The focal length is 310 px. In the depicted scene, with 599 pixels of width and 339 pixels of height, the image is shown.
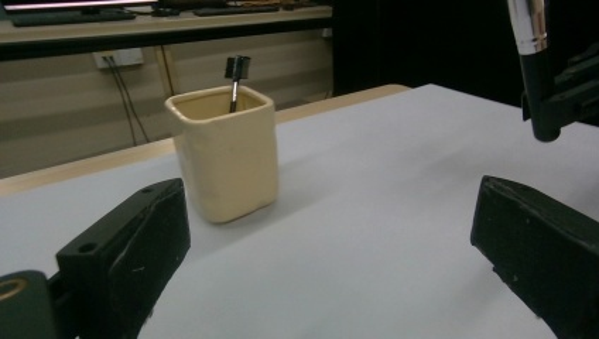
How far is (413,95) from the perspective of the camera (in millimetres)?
618

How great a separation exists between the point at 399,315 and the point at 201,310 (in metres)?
0.141

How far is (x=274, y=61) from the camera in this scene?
1.667 metres

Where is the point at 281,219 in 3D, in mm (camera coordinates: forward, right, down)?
(303, -18, 49)

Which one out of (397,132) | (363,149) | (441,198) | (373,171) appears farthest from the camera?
(397,132)

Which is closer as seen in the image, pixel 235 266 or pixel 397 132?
pixel 235 266

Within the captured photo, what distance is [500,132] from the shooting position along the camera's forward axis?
46.7cm

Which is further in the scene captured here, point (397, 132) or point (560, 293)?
point (397, 132)

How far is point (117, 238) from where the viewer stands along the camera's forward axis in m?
0.062

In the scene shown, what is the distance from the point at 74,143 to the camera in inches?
49.06

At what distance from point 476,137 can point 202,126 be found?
398mm

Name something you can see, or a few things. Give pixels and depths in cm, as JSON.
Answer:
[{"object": "cup", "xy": [225, 154], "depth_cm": 25.7}]

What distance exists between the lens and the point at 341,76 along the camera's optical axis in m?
1.474

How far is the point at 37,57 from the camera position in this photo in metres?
0.815

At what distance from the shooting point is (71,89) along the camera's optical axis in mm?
1168

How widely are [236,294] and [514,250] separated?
0.656ft

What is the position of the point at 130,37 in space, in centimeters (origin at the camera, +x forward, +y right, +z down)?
(91.5, -51.1, -39.8)

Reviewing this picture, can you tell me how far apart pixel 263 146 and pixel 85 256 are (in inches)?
8.81
